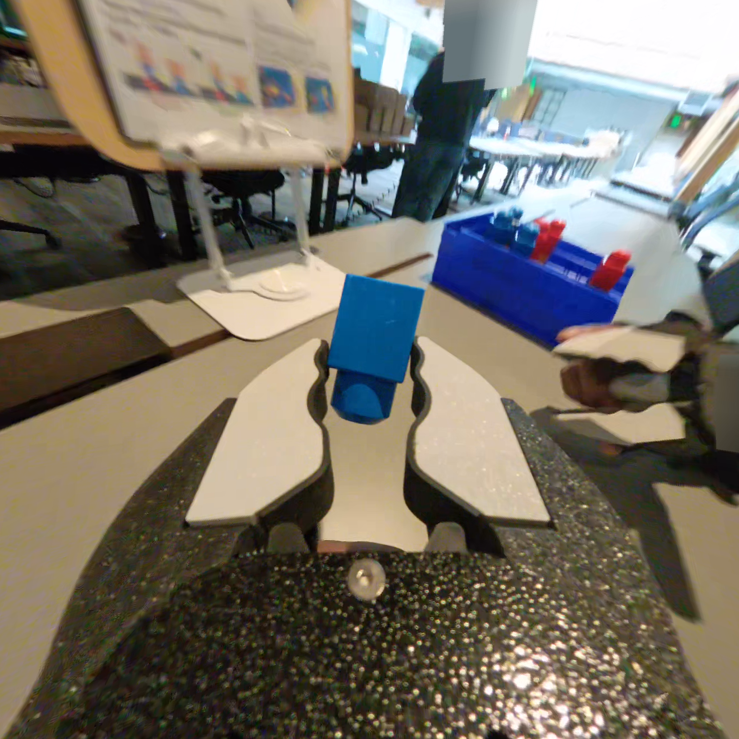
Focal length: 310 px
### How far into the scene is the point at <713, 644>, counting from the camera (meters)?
I'd estimate 0.223 meters.

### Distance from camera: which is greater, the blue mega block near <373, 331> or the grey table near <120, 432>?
The grey table sits farther back.

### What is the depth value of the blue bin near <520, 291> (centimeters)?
Maybe 47.9 centimeters.

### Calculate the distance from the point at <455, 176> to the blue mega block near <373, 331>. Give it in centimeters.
That's roughly 282.9 centimeters.

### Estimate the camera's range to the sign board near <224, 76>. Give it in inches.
Roughly 12.1 inches.

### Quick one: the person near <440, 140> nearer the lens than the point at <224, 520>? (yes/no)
no

